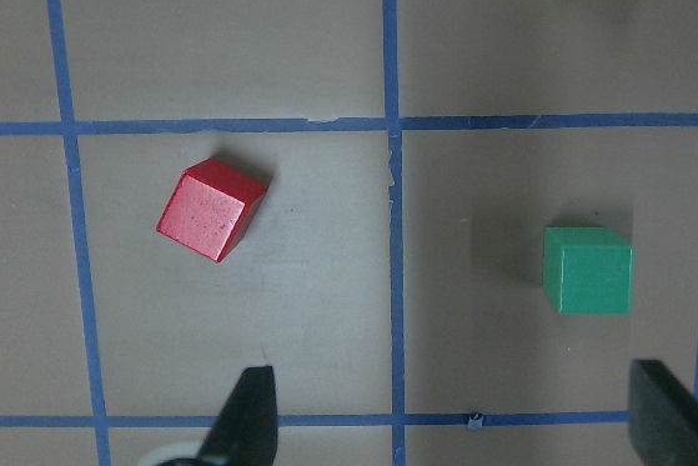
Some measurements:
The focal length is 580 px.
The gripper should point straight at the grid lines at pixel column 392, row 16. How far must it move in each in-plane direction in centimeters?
left: 2.2 centimetres, then up: 13.6 centimetres
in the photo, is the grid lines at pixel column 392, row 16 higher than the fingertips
yes
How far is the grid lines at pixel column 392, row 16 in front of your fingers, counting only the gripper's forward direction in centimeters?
26.8 centimetres
